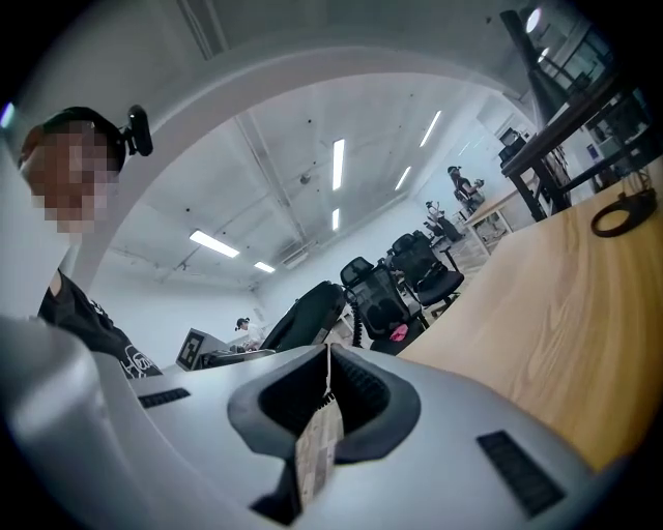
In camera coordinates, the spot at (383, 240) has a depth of 4.884 meters.
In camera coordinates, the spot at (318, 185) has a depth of 3.644 meters.
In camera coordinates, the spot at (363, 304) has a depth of 1.378 meters.
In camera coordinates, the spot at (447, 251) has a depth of 1.339 meters.
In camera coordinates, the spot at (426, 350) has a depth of 0.369 meters.
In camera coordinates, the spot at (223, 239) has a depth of 2.872 meters.
